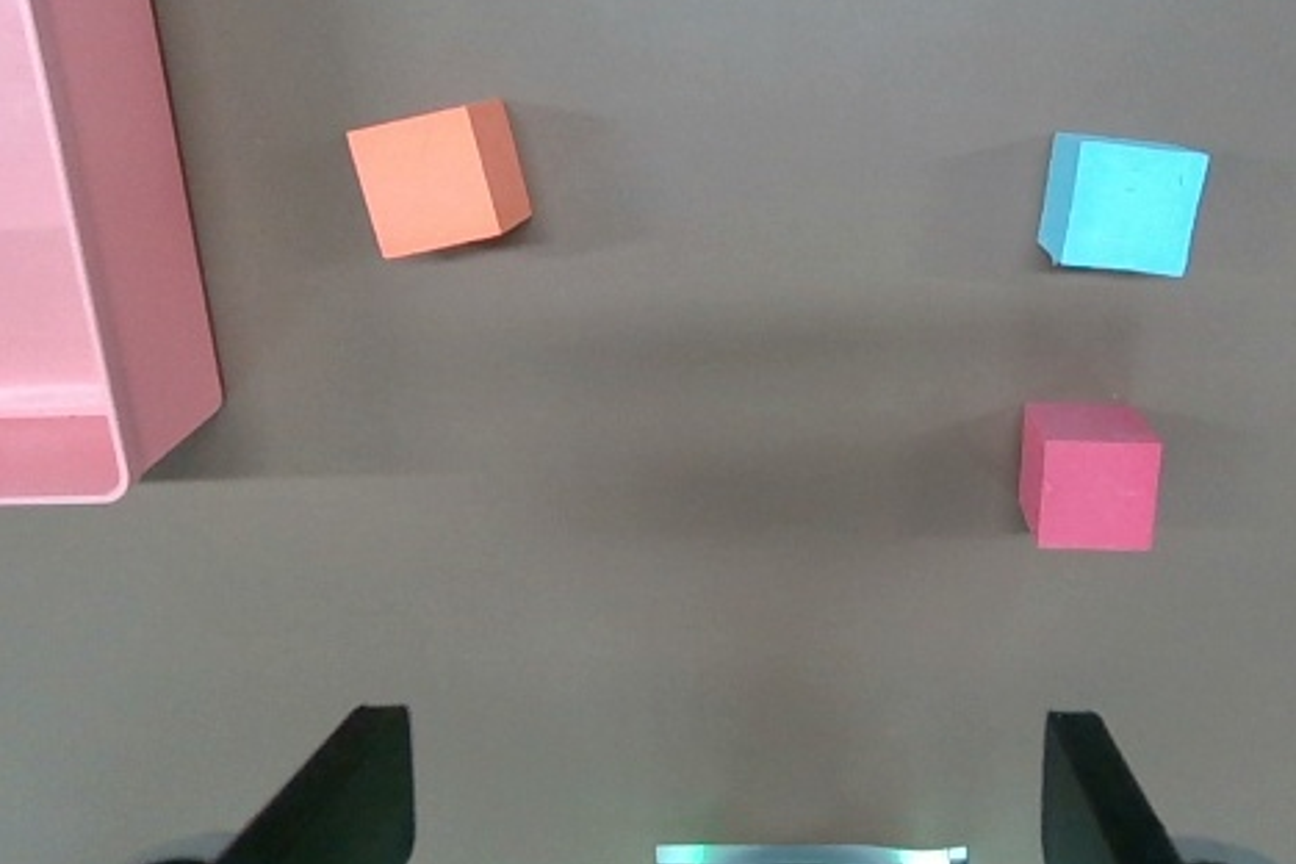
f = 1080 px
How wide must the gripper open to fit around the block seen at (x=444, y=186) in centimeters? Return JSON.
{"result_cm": 7.5}

